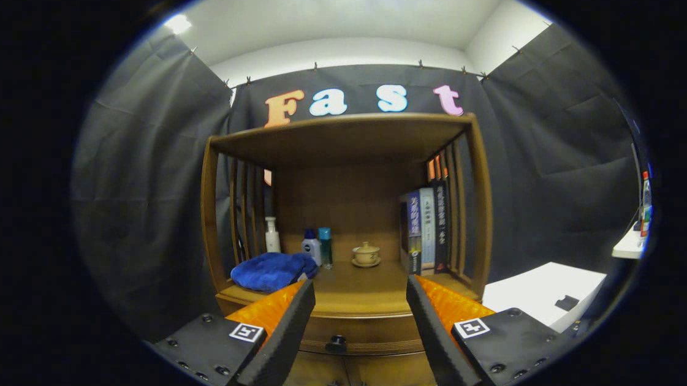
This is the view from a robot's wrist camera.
1. By how much does the camera's distance to the lidded teacup located at 366,254 exceed its distance to the blue cloth located at 273,271?
16.5 cm
2. By how much does the camera's distance to the white pump bottle located at 272,235 exceed its distance to the small dark knob located at 336,343?
34.1 cm
3. By how much does the camera's distance to pixel 407,180 exceed its distance to the countertop located at 355,293?
28.9 cm
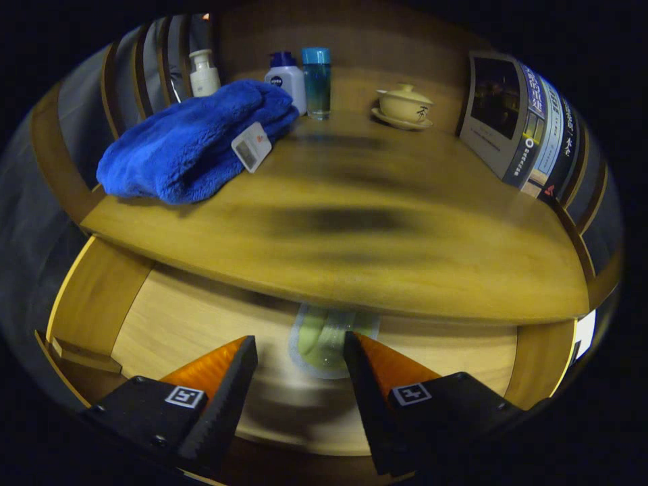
4. By how much does the camera's distance to pixel 388,139 exceed its distance to the countertop located at 350,229?
10.4 cm
5. By how much does the camera's distance to the open drawer located at 188,324 exceed its distance to the folded towel located at 188,146?
8.6 cm
6. By how much does the camera's distance to pixel 150,280 exceed its distance to pixel 321,333?
3.2 cm
